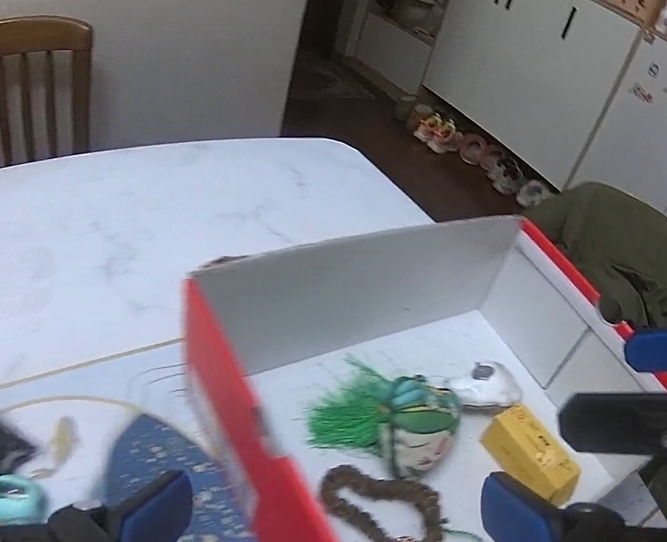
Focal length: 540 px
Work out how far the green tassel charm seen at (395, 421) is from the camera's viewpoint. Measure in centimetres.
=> 31.2 cm
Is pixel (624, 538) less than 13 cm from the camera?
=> yep
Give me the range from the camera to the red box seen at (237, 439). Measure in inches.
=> 10.5 in
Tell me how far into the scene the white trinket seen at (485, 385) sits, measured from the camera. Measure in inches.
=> 15.1 in
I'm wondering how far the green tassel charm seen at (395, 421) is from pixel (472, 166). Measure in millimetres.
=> 2330 mm
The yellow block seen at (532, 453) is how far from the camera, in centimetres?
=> 33.7 cm
